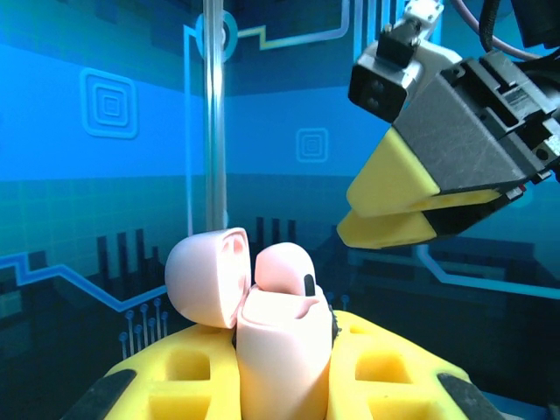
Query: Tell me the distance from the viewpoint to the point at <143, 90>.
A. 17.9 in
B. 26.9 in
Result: B.
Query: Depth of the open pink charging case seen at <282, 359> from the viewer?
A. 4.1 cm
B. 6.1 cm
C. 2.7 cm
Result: B.
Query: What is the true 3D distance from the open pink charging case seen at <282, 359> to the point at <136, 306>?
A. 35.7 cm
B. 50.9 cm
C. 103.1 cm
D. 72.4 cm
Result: D.
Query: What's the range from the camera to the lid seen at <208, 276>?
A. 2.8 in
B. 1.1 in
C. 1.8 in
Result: A.
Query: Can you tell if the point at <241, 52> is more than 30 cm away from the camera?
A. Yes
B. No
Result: A.
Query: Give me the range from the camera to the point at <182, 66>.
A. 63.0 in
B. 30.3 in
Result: B.
